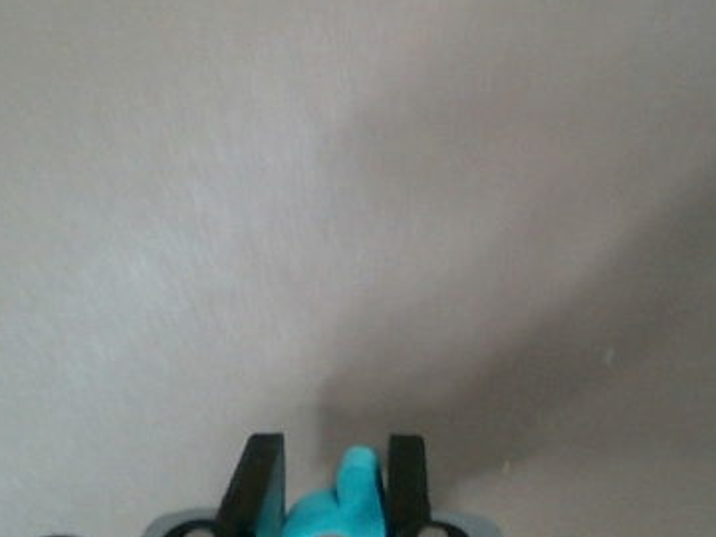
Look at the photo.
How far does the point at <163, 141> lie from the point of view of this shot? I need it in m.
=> roughly 0.177m
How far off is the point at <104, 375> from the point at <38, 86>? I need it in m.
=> roughly 0.070m
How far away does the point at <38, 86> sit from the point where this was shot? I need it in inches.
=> roughly 7.1in
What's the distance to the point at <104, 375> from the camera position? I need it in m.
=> roughly 0.189m
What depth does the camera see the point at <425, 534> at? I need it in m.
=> roughly 0.121m
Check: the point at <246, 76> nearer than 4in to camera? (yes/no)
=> no
